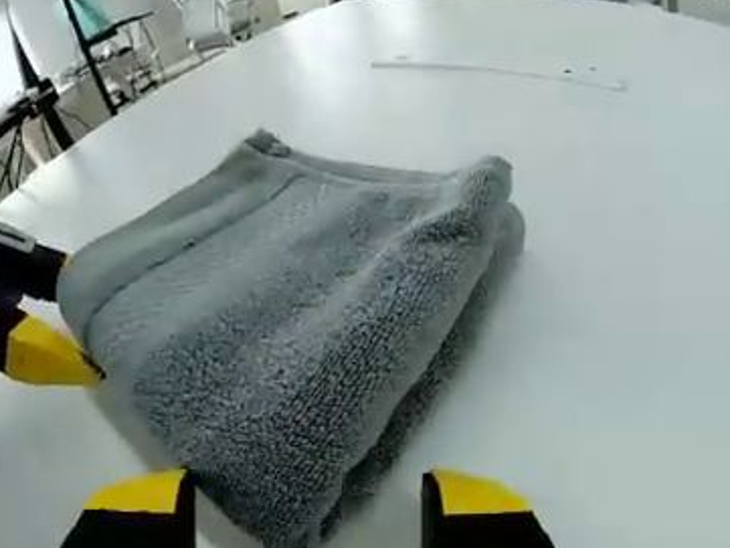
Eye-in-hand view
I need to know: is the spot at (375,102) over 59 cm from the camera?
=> no
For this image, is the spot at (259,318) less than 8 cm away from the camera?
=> no
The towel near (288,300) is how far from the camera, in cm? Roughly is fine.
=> 15 cm
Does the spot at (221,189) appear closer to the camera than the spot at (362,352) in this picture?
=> no
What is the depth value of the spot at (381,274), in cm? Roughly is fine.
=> 14 cm
